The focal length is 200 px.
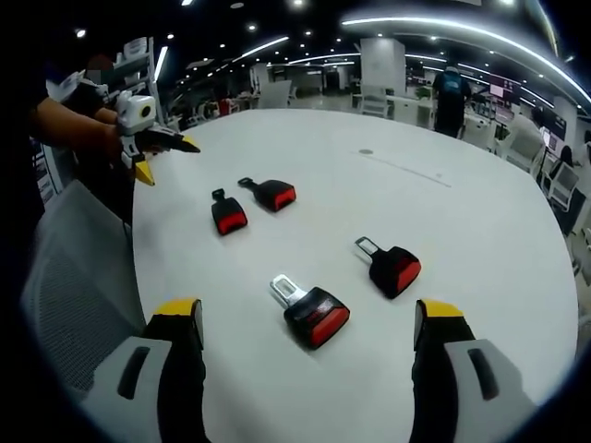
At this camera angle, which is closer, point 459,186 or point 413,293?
point 413,293

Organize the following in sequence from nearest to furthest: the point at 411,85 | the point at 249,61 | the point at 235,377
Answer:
the point at 235,377 → the point at 411,85 → the point at 249,61

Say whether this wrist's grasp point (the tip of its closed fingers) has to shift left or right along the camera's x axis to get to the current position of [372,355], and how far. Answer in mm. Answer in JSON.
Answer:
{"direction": "right", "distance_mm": 64}

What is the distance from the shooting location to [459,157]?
503mm

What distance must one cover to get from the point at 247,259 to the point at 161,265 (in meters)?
0.162

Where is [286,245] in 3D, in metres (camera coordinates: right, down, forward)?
(-0.022, 0.038, 0.273)

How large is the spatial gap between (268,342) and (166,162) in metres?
0.916

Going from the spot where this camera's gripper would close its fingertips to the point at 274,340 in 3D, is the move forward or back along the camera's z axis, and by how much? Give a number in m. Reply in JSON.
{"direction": "forward", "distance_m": 0.044}

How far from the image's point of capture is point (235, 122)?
1.243m

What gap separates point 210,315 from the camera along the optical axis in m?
0.193

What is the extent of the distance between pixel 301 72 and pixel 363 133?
5.960 metres

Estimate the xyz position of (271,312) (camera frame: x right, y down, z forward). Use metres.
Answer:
(-0.033, 0.103, 0.196)

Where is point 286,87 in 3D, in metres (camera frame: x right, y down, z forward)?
(-0.143, -1.212, 1.505)

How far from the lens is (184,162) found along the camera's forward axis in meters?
0.661

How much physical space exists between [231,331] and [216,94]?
6.786 metres

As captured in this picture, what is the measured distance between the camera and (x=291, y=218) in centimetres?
32.0

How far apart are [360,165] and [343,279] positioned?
12.70 inches

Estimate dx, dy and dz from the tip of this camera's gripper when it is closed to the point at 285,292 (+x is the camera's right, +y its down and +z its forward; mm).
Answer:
(-23, 23, 88)

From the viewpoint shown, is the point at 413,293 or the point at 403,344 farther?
the point at 413,293

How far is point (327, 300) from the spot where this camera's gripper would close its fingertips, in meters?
0.055

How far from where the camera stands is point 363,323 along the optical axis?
0.175m

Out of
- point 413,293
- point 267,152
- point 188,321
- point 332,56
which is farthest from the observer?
point 332,56

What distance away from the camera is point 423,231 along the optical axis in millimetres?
264

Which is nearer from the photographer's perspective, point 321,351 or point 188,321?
point 188,321

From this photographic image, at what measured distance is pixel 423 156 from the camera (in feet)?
1.626

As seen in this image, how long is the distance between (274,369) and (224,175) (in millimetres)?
467

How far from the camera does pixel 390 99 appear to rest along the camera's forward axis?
2432mm
